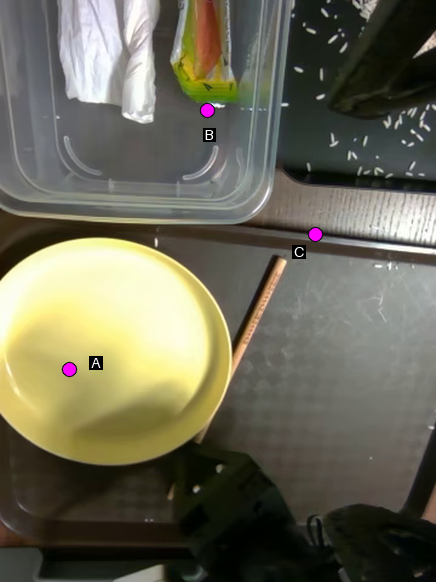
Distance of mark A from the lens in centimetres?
About 30.4 centimetres from the camera.

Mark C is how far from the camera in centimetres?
Maybe 29.8 centimetres.

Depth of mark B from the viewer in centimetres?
I'd say 26.2 centimetres.

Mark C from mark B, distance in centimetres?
~11.5 centimetres

